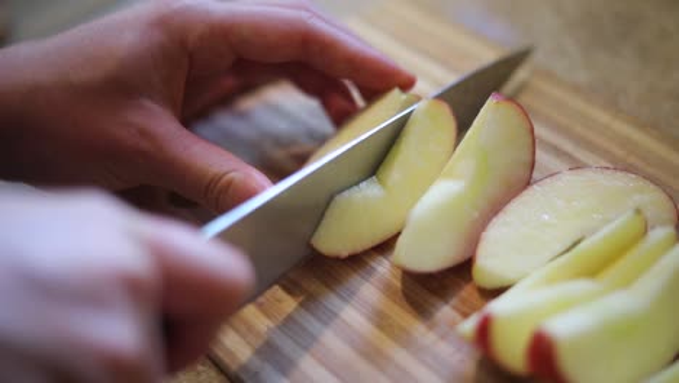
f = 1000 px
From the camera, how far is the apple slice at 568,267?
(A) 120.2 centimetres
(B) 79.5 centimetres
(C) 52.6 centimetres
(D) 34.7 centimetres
D

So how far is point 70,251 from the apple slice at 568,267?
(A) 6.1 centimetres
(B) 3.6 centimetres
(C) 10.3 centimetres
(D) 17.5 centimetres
D

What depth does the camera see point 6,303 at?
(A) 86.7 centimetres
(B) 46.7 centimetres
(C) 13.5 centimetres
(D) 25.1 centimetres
D

